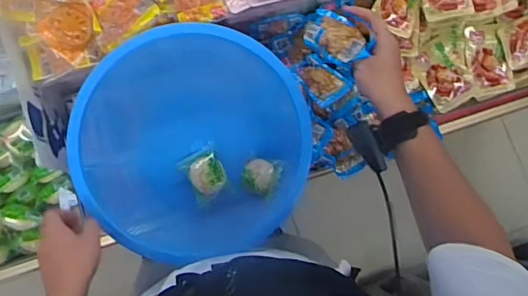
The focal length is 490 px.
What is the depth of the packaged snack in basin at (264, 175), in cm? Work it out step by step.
Edge pixels: (242, 177), (280, 177)
Real size ≈ 6.1 cm
Size in pixels = 280 - 242 = 38 px
Distance = focal length * real size / size in pixels = 490 * 6.1 / 38 = 78.7 cm
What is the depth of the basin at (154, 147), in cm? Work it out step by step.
Edge pixels: (66, 143), (313, 143)
Real size ≈ 38.7 cm
Size in pixels = 313 - 66 = 247 px
Distance = focal length * real size / size in pixels = 490 * 38.7 / 247 = 76.8 cm
